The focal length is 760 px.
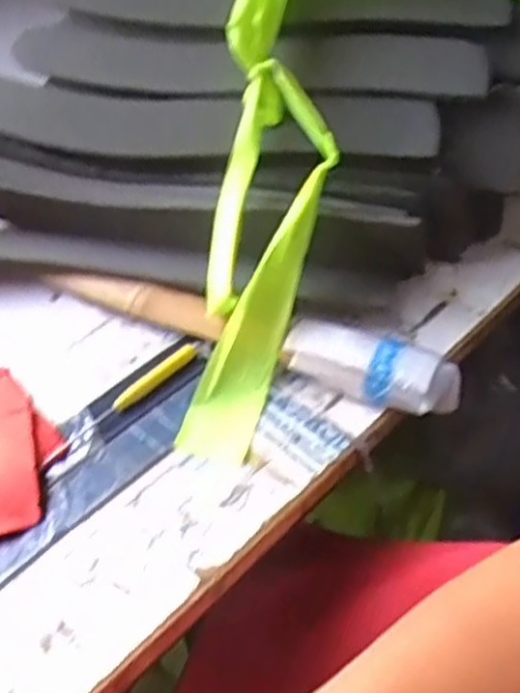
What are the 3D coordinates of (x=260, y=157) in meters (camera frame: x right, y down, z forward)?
(0.000, -0.143, 0.587)

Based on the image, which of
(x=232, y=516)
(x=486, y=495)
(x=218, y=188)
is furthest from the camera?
(x=486, y=495)

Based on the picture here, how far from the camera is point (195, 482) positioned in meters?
0.490

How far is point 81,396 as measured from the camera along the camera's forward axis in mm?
635

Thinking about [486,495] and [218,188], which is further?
[486,495]

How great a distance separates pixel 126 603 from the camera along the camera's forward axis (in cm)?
43.6

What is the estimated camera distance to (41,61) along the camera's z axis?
0.703m

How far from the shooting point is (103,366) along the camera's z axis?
62.2 centimetres

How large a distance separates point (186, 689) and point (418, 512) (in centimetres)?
51.1

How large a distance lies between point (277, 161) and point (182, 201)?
80mm

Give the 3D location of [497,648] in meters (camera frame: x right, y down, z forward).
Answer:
(0.093, 0.118, 0.296)

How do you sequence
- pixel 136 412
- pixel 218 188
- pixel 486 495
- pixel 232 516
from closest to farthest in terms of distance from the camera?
pixel 232 516 < pixel 136 412 < pixel 218 188 < pixel 486 495

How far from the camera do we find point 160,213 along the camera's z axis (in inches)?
24.09

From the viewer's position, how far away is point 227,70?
604 mm

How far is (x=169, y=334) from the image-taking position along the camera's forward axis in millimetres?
585

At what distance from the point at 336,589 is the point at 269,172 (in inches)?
12.52

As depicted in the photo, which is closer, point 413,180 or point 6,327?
point 413,180

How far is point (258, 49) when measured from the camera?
1.994ft

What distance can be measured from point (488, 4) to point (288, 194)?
22.8cm

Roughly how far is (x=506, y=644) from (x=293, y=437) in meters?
0.238

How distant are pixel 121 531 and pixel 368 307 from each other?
0.248 m

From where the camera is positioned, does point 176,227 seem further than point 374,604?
Yes

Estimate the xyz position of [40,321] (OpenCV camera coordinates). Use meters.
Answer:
(-0.184, -0.020, 0.633)
